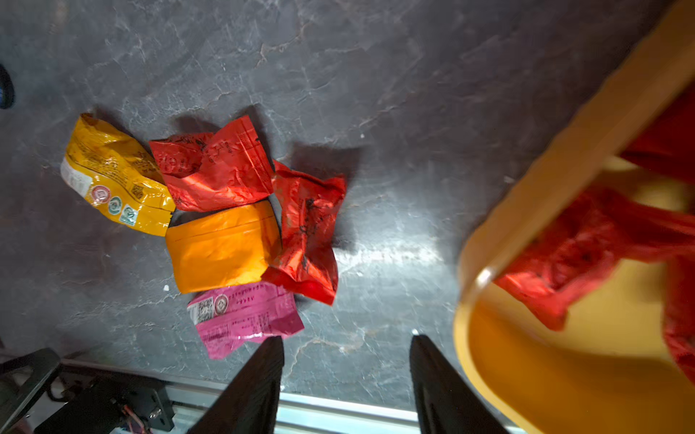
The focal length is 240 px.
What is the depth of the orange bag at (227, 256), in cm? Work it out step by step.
True size ≈ 5.4 cm
Edge pixels: (216, 213), (235, 285)
Size in pixels = √((235 - 216)² + (285 - 213)²) = 74 px
Depth = focal length · true size / size in pixels = 240 · 5.4 / 74 = 17.5 cm
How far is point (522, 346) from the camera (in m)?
0.158
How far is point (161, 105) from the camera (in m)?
0.203
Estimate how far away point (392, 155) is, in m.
0.166
